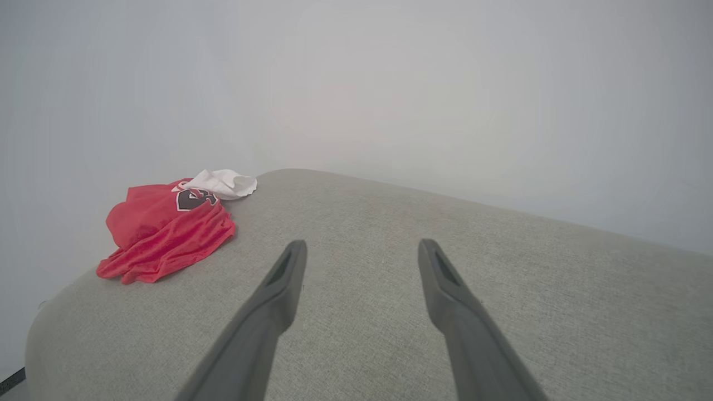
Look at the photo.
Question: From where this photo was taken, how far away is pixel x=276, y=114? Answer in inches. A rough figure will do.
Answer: Approximately 31 in

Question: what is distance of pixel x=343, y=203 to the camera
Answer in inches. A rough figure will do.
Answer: Approximately 17 in

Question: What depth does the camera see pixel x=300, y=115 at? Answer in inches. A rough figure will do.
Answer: Approximately 29 in

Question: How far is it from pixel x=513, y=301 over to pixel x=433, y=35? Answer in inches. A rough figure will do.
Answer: Approximately 17 in

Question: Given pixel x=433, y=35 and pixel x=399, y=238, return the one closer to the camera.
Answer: Pixel x=399, y=238

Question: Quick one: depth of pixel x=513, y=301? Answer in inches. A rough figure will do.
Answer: Approximately 10 in

